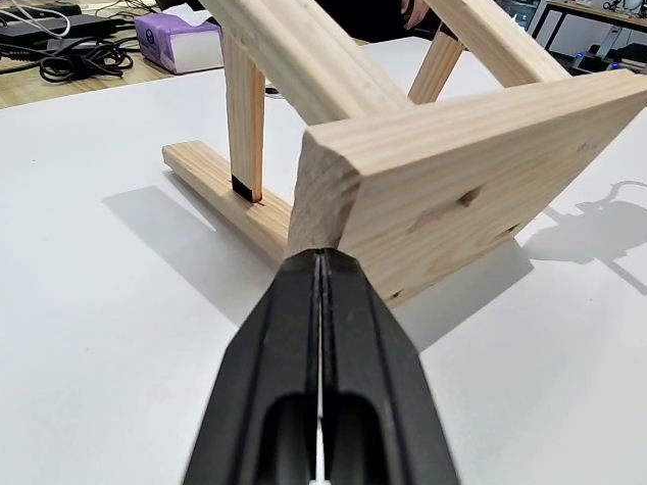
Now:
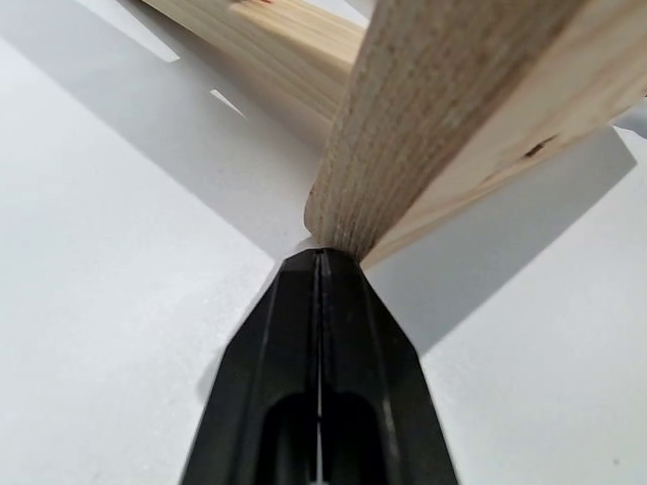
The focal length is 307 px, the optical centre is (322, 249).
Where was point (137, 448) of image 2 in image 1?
out of view
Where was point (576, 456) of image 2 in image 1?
out of view
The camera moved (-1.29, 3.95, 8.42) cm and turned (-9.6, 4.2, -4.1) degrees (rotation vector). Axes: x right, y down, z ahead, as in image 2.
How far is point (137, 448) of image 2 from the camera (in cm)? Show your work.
Match in image 1: out of view, so can't triangulate
Estimated depth ~ 6.7 cm
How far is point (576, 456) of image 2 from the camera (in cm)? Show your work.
Match in image 1: out of view, so can't triangulate
Estimated depth ~ 8.3 cm
